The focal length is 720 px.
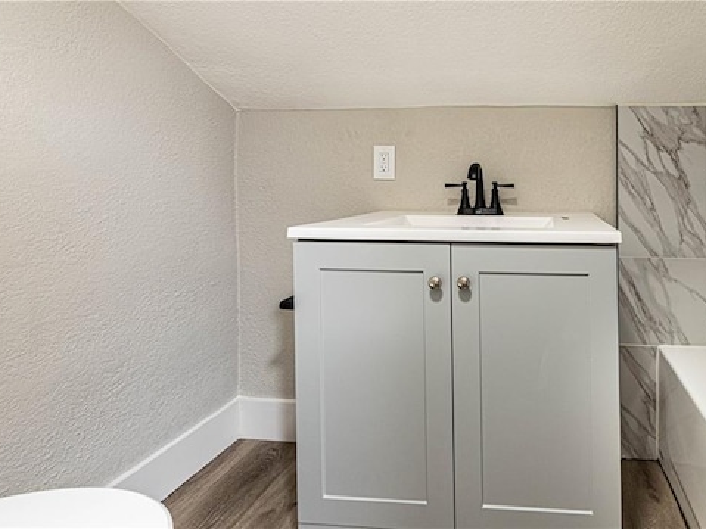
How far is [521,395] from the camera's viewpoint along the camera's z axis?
5.39 feet

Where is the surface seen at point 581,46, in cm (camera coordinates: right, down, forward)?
(60, -58, 193)

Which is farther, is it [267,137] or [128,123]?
[267,137]

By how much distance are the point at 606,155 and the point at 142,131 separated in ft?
4.56

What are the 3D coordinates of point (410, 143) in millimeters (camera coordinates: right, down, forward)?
(187, -394, 2353)

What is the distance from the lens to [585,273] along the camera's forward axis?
5.26 ft

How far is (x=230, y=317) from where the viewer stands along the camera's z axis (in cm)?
243

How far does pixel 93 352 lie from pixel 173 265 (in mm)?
420

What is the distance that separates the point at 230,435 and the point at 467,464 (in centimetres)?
103

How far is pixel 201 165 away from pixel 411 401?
3.30ft

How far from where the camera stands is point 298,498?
69.6 inches

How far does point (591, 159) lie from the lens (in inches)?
88.9

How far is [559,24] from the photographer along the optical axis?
184cm

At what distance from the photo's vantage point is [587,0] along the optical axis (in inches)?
68.6

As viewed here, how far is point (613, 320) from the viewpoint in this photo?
159 centimetres

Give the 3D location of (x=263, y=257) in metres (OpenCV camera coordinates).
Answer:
(-0.31, -0.03, 2.47)

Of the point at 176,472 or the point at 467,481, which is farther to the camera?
the point at 176,472

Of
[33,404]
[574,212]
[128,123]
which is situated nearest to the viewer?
[33,404]

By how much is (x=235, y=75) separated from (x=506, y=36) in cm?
81

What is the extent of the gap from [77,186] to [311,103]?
95cm

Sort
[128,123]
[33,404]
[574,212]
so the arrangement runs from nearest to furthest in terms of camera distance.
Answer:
[33,404] < [128,123] < [574,212]

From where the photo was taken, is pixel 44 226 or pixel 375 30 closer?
pixel 44 226

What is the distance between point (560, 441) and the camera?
1.63m
